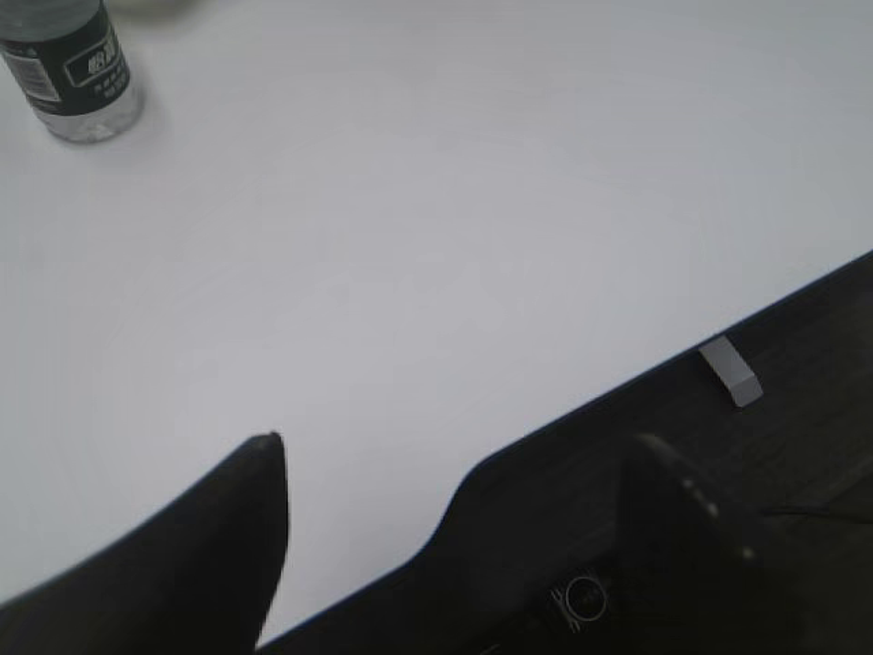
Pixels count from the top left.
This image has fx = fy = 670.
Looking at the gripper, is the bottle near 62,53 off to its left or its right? left
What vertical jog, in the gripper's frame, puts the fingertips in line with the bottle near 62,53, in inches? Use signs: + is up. 2.7
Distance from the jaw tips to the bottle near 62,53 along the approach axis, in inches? 10.4
